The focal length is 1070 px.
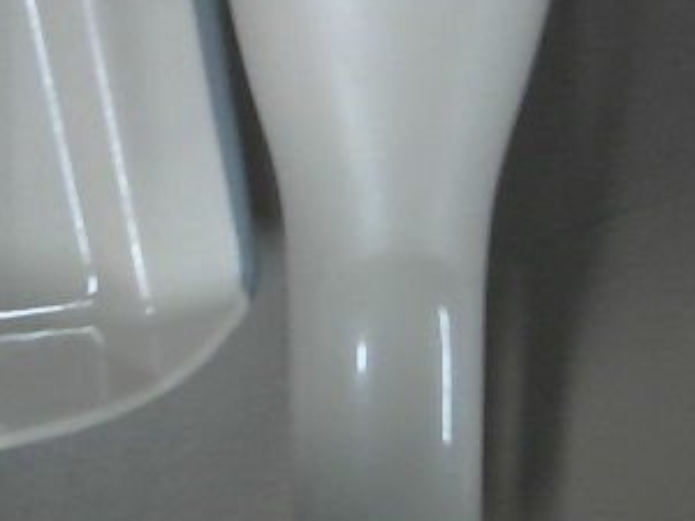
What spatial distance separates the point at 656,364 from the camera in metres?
0.226

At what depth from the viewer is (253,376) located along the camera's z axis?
0.736 feet

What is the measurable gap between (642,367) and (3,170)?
13.5 centimetres

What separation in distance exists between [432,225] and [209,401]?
0.108 m

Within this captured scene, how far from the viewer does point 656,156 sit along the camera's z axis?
0.685 ft

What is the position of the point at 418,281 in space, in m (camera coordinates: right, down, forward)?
(0.009, 0.003, 0.132)

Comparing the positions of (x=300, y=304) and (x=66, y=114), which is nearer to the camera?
(x=300, y=304)

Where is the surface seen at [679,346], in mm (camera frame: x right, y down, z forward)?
(69, 18, 225)

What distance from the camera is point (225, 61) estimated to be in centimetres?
18.7

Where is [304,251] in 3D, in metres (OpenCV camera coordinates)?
(-0.006, -0.001, 0.137)

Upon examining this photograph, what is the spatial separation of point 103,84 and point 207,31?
0.022m

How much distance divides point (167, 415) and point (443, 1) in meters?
0.129

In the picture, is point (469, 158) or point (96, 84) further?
point (96, 84)

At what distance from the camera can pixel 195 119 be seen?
7.37 inches

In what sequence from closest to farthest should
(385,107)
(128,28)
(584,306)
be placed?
(385,107), (128,28), (584,306)

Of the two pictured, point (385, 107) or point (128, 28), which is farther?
point (128, 28)

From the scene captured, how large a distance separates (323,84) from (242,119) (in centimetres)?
6.6

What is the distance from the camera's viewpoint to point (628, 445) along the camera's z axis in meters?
0.232

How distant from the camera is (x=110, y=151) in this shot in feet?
0.636

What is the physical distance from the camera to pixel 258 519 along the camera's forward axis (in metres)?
0.236

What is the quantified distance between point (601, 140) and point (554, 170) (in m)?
0.010

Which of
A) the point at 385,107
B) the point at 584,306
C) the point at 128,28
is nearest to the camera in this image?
the point at 385,107

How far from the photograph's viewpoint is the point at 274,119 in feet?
0.451
